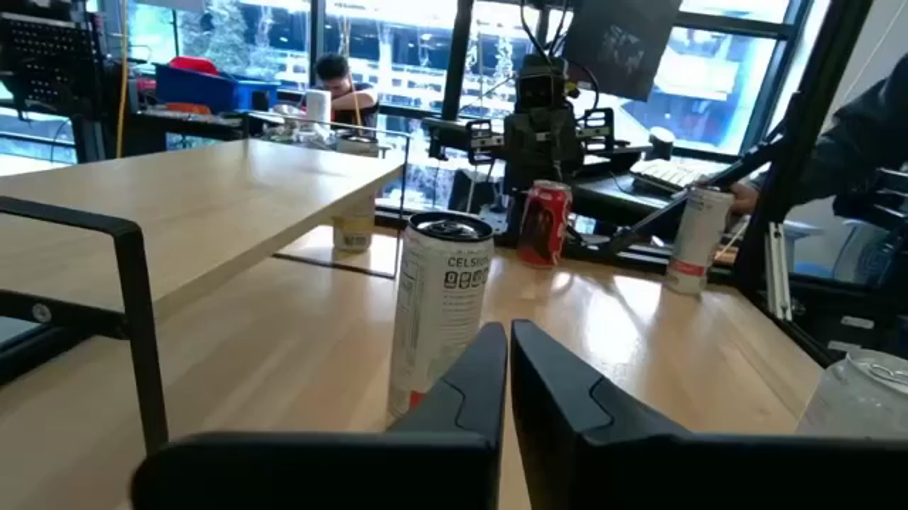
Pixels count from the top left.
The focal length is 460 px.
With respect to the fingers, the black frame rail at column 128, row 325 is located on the left.
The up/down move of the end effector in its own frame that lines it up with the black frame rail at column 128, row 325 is 2.3 cm down.
